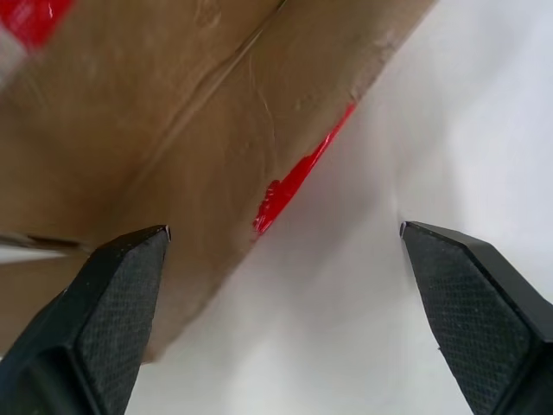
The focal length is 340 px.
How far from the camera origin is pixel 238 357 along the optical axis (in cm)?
11.7

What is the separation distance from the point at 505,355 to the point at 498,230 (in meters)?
0.051

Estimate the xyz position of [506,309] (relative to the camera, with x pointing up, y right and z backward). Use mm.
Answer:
(-18, 42, -60)

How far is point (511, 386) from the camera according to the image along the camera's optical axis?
6.0cm

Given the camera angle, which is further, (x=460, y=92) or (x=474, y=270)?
(x=460, y=92)

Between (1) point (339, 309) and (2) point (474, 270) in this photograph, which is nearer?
(2) point (474, 270)

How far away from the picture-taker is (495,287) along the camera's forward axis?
6.3cm

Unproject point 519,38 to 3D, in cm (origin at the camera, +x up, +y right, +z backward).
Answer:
(5.3, 7.8, -10.4)

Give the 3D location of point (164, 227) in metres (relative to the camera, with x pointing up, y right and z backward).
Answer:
(-0.006, -0.030, -0.096)

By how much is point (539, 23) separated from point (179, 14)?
109 millimetres

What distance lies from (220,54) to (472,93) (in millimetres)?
83

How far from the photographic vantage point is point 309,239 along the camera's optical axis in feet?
0.370

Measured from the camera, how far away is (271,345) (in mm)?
115

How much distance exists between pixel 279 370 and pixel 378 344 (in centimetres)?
3.4

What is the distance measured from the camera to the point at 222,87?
12.2 centimetres

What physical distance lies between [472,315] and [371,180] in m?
0.052

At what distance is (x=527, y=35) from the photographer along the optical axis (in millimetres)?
104

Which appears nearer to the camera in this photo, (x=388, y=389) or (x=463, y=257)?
(x=463, y=257)

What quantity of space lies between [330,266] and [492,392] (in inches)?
2.16

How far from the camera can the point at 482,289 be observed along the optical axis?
6.5cm

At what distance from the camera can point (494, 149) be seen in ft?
0.338
